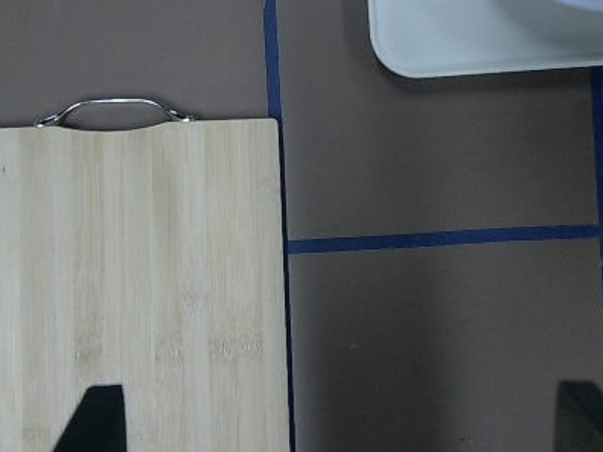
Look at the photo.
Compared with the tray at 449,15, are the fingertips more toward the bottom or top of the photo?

Bottom

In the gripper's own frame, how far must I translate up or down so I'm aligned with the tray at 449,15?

114 mm up

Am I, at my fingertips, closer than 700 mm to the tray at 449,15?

Yep

